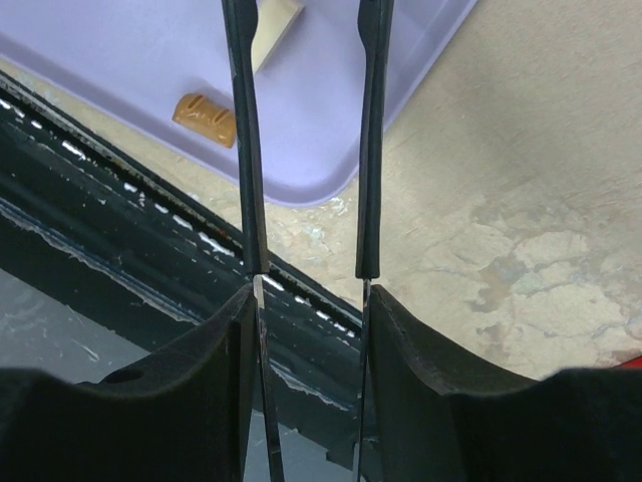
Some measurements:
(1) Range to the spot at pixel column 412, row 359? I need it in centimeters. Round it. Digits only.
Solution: 8
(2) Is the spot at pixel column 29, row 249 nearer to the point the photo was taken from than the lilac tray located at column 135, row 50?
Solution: no
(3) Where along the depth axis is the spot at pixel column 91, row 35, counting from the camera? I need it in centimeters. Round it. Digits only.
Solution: 21
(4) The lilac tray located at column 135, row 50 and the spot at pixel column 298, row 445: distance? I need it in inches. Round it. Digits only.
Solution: 13
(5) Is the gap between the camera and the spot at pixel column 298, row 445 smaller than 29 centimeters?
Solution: no
